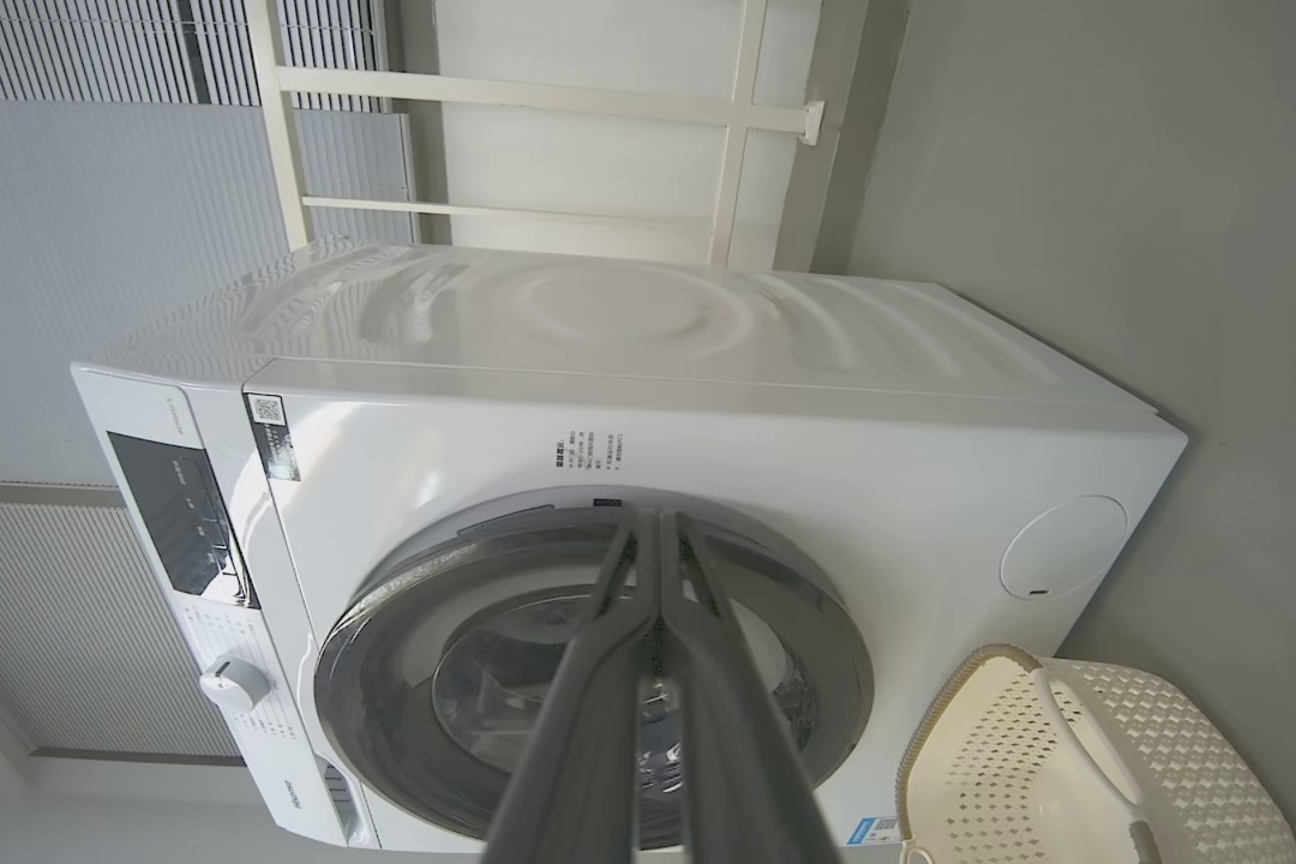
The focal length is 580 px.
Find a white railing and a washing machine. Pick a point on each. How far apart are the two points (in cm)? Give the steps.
White railing: pixel (735, 115), depth ~ 92.0 cm
Washing machine: pixel (394, 427), depth ~ 36.7 cm
Difference in the image plane ~ 58.5 cm
Depth difference = 92.0 - 36.7 = 55.3 cm
Distance = sqrt(difference in the image plane**2 + depth difference**2) = sqrt(58.5**2 + 55.3**2) = 80.5 cm
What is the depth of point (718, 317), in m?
0.52
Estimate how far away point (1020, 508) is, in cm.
41.0
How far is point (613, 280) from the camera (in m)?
0.59
